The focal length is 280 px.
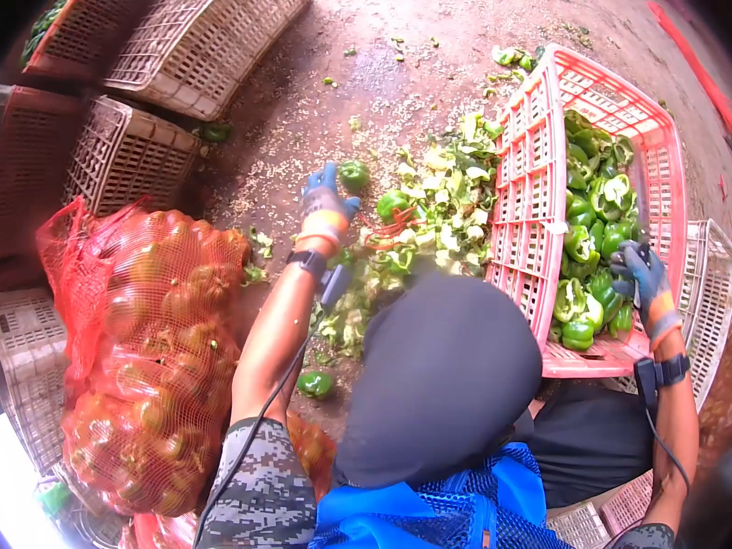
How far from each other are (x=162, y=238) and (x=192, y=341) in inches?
8.00

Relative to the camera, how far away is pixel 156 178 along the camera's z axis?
1.735ft

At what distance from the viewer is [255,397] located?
0.962 feet

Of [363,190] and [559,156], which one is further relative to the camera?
[363,190]

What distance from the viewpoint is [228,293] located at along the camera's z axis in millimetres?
526

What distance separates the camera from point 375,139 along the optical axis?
1.873ft

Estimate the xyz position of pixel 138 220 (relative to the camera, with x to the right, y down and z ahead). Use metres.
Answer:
(-0.450, -0.116, 0.417)

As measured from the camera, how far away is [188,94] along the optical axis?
45.5 centimetres

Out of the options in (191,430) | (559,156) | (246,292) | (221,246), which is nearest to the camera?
(559,156)

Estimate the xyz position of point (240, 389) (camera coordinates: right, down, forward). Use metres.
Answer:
(-0.155, 0.140, 0.303)

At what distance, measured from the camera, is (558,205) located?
28.7 cm

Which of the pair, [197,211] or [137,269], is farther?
[197,211]

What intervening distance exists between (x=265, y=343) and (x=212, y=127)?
24.27 inches

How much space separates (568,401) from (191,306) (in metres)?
0.735

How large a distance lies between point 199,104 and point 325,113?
324mm

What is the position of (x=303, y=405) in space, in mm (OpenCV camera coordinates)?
(-167, 352, 688)

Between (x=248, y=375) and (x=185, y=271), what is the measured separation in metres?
0.269

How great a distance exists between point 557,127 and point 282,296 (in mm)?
442

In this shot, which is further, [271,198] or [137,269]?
[271,198]

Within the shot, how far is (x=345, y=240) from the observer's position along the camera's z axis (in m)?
0.610

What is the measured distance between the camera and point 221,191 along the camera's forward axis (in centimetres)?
62.5

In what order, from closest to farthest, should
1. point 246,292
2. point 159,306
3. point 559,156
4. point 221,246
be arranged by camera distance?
point 559,156
point 159,306
point 221,246
point 246,292

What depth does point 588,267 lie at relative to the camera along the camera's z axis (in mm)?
367
